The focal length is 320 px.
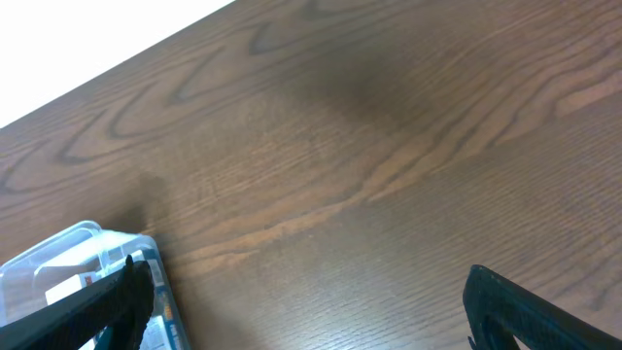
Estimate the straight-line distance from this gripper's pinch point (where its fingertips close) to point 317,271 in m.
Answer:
0.274

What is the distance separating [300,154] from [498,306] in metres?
0.324

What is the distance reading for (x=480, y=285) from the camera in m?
0.086

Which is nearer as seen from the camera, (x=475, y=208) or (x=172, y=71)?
(x=475, y=208)

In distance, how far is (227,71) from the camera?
17.30 inches

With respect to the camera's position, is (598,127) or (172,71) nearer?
(598,127)

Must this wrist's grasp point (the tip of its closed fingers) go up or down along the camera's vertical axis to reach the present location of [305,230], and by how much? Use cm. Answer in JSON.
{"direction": "down", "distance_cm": 3.2}

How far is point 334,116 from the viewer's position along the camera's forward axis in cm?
39.2

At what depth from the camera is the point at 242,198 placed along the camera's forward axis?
396 mm

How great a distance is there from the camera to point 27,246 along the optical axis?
0.452 m

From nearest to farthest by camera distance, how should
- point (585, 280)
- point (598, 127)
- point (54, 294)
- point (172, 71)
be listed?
point (585, 280) < point (598, 127) < point (54, 294) < point (172, 71)

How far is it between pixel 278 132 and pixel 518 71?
0.289m

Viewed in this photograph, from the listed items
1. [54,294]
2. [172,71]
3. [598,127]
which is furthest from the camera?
[172,71]

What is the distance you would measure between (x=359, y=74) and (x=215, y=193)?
0.780 feet

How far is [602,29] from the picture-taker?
345 millimetres

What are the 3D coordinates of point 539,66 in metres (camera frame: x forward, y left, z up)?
(0.351, -0.261, 0.120)

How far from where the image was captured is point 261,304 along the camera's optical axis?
1.193 ft

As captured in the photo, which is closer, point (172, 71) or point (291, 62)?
point (291, 62)

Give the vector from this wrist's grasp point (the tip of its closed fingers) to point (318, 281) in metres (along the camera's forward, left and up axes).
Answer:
(0.261, -0.012, -0.087)

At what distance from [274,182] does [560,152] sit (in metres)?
0.315

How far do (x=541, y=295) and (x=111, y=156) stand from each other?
554mm

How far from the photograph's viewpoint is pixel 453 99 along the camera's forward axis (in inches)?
14.35

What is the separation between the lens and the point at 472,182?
342 mm

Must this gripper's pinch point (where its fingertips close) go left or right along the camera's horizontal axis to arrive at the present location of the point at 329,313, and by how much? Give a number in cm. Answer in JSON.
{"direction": "right", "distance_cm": 2.4}

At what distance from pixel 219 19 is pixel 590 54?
0.466m

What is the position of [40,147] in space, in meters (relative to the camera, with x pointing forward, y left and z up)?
(0.486, 0.417, 0.041)

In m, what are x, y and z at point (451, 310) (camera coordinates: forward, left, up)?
(0.321, -0.147, -0.141)
